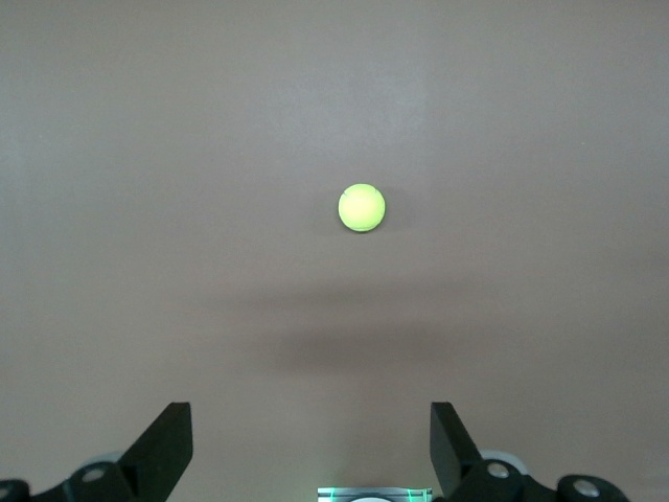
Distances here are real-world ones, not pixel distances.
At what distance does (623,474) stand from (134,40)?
0.98 m

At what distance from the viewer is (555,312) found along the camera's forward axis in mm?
601

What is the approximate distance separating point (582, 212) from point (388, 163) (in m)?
0.29

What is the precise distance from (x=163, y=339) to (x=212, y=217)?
20.9 cm

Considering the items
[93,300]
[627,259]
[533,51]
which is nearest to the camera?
[533,51]

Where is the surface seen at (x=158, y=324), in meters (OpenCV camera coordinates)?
(-0.278, 0.107, 0.626)

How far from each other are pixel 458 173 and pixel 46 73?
23.92 inches

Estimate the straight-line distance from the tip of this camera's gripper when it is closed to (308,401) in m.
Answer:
0.50

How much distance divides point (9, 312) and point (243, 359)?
1.234ft

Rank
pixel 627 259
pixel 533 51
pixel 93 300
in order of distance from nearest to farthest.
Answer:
1. pixel 533 51
2. pixel 627 259
3. pixel 93 300

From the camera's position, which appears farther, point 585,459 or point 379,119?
point 585,459

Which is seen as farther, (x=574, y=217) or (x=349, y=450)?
(x=349, y=450)

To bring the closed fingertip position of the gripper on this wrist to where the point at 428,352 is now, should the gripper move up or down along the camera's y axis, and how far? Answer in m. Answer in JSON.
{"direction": "down", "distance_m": 0.086}

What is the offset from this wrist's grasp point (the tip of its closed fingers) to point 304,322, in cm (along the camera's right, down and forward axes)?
(-4.0, 4.0, 45.3)

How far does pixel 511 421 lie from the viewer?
628mm

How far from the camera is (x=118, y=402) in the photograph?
64.8 cm

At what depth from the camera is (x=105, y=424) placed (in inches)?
25.76

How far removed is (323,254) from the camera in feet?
1.98

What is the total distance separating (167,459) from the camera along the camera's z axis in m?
0.13

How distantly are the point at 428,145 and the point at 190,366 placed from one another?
0.49 meters

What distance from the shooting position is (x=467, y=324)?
60.9cm

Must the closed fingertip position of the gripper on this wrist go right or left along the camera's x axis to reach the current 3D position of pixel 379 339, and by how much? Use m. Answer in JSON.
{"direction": "right", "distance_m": 0.074}

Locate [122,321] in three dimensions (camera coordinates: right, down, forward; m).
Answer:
(-0.335, 0.103, 0.627)

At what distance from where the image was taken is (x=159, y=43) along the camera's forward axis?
564mm

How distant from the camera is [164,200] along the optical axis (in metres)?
0.60

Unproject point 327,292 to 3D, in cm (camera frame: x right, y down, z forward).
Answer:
(-1.5, 5.5, 61.0)
